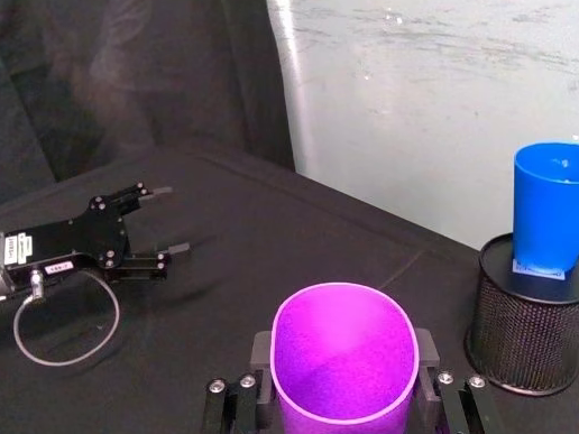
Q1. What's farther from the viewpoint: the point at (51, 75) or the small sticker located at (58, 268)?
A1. the point at (51, 75)

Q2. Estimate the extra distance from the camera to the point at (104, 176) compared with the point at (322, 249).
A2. about 0.256 m

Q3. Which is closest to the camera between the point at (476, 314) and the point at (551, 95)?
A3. the point at (476, 314)

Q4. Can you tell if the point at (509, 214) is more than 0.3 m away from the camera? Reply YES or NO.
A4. YES

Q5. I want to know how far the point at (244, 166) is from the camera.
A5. about 0.748 m

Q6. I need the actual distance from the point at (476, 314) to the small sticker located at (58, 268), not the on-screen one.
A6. about 0.354 m

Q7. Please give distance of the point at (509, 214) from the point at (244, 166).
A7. about 0.459 m

